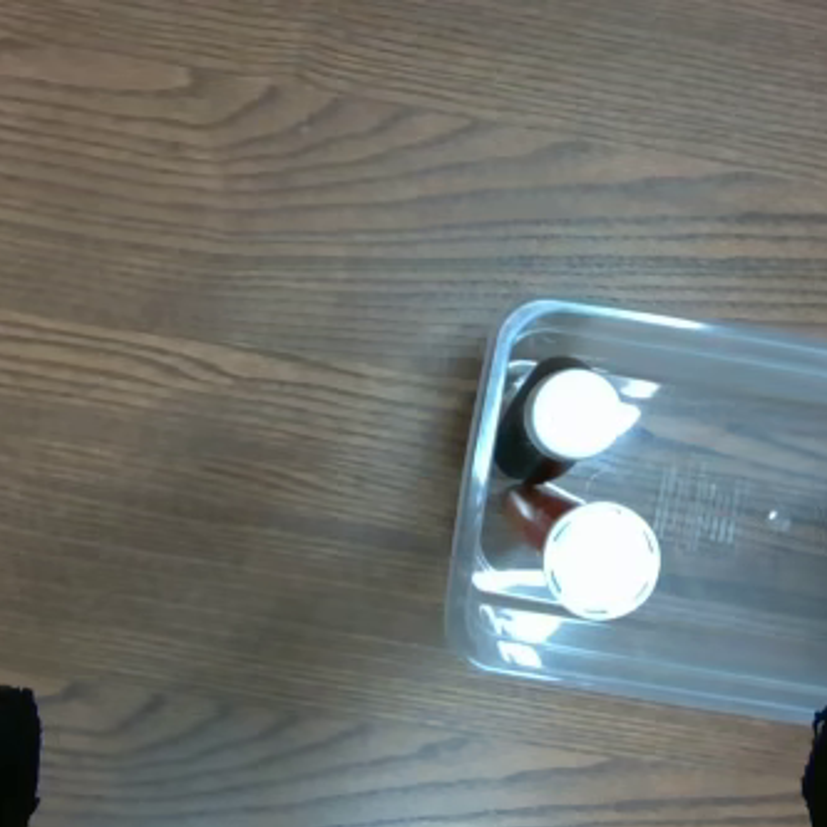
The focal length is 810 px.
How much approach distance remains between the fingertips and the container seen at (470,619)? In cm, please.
23cm

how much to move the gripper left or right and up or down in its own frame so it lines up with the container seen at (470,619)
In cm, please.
2cm to the right; 16cm down

